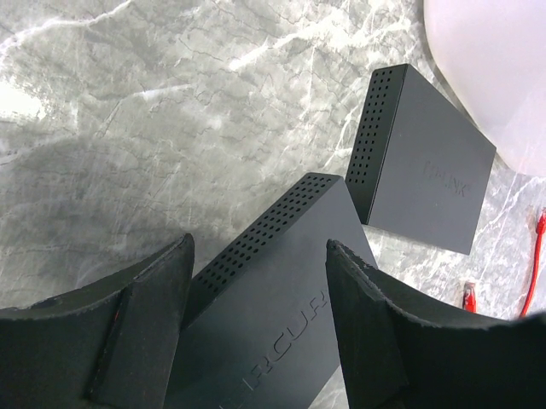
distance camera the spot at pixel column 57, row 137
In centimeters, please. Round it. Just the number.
12
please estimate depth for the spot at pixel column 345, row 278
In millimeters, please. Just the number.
111
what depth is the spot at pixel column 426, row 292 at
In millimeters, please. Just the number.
307
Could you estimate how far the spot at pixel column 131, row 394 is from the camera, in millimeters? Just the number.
87
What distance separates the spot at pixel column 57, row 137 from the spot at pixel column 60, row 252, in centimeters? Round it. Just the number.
4
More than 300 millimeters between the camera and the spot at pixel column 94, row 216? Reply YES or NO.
NO
